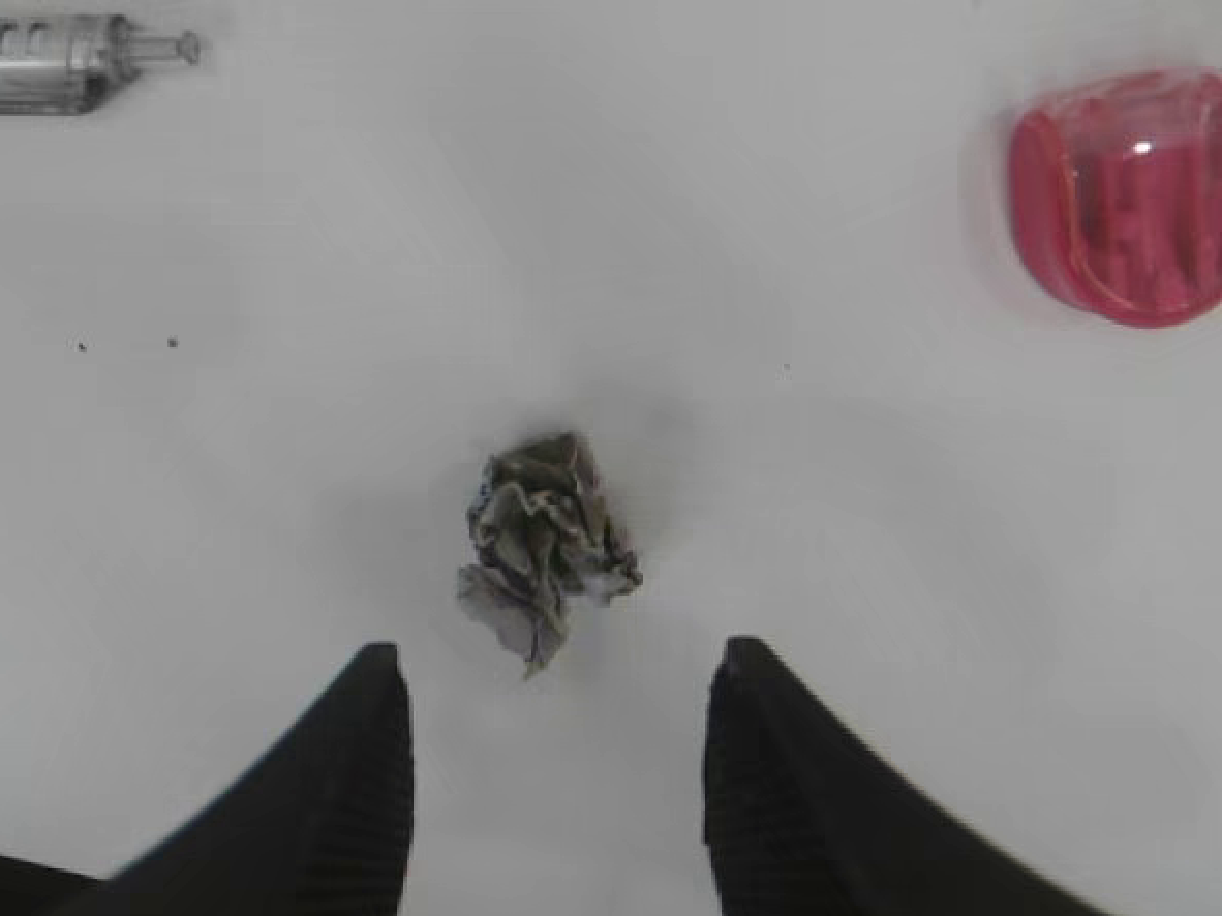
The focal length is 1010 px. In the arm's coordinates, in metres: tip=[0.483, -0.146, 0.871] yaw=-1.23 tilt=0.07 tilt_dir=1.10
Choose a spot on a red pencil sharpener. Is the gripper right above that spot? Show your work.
Red pencil sharpener: pixel (1119, 156)
Spot straight below the gripper: (566, 467)
Offset right in the picture ≈ 0.087 m
Offset up in the picture ≈ 0.054 m
Picture right, in the arm's axes = (cos(yaw), sin(yaw)) = (cos(-1.23), sin(-1.23)) = (0.334, -0.942)
Picture up, in the arm's axes = (-sin(yaw), cos(yaw)) = (0.942, 0.334)
Move = offset right × picture right + offset up × picture up = 0.087 × (0.334, -0.942) + 0.054 × (0.942, 0.334) = (0.080, -0.064) m
Goal = tip + move = (0.483, -0.146) + (0.080, -0.064) = (0.563, -0.210) m
Length of the move = √(0.080² + (-0.064)²) = 0.102 m
Lined up (within 0.02 m)? 0.102 ≥ 0.02, so no
